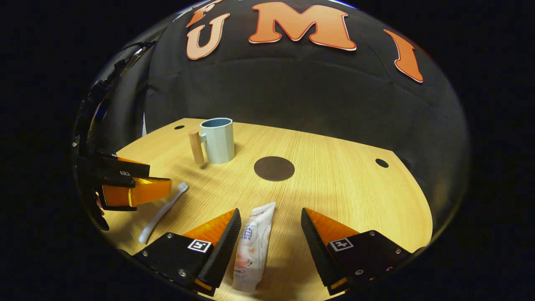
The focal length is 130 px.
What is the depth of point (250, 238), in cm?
12.9
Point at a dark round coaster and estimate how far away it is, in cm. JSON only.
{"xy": [273, 167], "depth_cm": 29.3}
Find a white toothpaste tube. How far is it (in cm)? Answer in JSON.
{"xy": [253, 239], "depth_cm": 13.0}
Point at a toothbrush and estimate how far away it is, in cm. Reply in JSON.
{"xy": [182, 186], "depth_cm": 22.0}
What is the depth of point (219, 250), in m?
0.065
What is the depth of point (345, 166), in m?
0.301
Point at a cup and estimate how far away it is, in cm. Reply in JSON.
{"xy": [216, 128], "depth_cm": 24.7}
